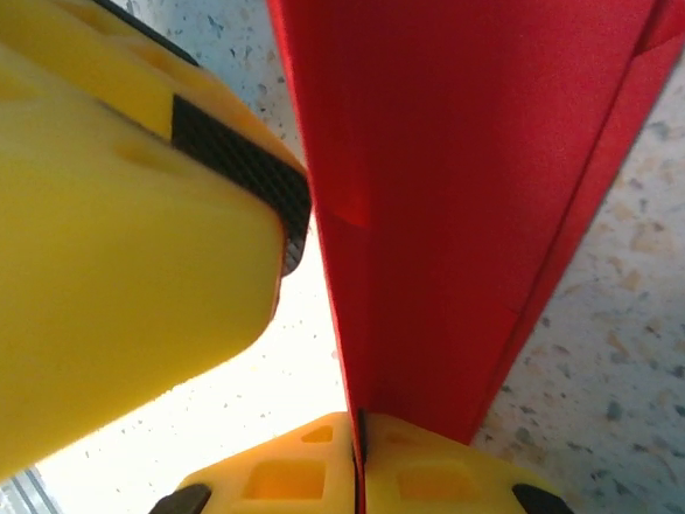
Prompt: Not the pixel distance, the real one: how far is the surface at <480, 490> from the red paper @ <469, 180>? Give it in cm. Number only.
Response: 4.6

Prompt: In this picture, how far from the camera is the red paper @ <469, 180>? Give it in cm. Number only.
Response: 7.4

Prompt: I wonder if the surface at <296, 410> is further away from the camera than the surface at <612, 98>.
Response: yes

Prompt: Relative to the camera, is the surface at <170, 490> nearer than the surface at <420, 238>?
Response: no

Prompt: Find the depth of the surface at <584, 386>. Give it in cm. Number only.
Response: 7.1

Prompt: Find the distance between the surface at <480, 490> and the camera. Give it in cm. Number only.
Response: 6.0

